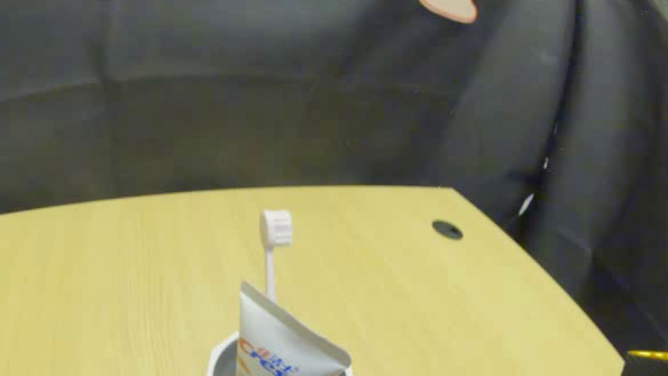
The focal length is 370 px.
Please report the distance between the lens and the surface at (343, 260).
0.435 meters
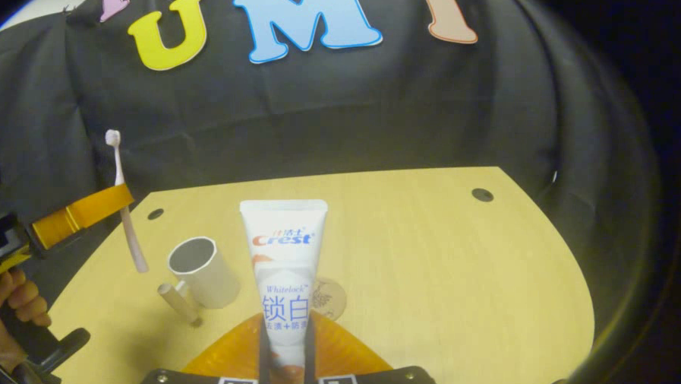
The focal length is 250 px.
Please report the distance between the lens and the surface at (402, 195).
0.509 meters
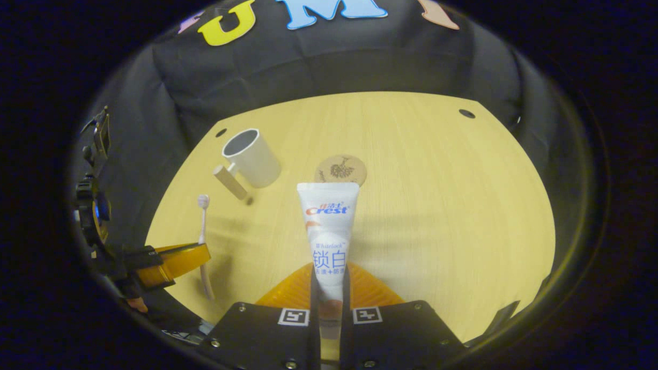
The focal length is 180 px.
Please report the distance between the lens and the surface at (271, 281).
0.187 meters
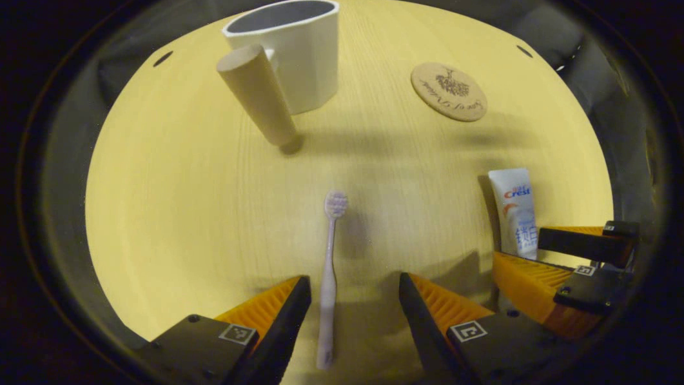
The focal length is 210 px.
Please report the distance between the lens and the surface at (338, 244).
0.148 meters
